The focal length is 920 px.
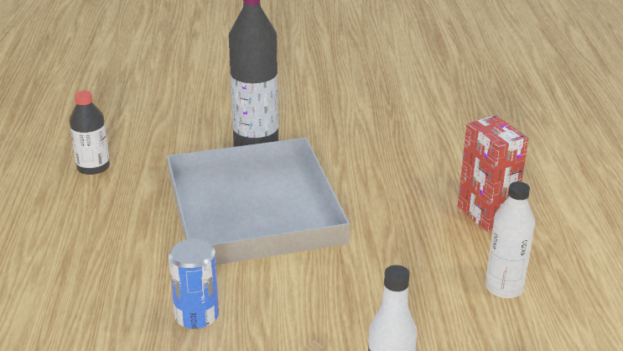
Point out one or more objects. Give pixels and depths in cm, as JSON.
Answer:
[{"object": "bottle", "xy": [89, 135], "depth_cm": 165.9}, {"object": "can", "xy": [194, 283], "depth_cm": 130.6}, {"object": "box", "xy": [490, 167], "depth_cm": 150.2}]

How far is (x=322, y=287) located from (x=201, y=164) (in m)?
0.401

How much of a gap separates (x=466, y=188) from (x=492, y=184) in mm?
78

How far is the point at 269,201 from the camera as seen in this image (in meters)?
1.628

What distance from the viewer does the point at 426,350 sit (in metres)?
1.323

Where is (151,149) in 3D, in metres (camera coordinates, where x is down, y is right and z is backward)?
(-0.049, -0.309, -1.778)

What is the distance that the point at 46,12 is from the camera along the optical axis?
2330 millimetres

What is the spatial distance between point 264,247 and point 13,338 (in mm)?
404

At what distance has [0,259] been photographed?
149.2 centimetres

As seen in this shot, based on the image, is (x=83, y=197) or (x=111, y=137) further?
(x=111, y=137)

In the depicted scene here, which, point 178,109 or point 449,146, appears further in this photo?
point 178,109

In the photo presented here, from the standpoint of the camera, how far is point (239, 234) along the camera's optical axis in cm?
154.7

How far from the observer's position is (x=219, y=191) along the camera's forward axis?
1.653m

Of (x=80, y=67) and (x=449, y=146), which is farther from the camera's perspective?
(x=80, y=67)

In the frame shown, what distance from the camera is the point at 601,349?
1.326 meters

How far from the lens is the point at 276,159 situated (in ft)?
5.728

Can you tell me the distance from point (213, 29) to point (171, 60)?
19.1 cm

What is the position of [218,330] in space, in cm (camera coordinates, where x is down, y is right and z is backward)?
(22.7, -13.7, -135.6)
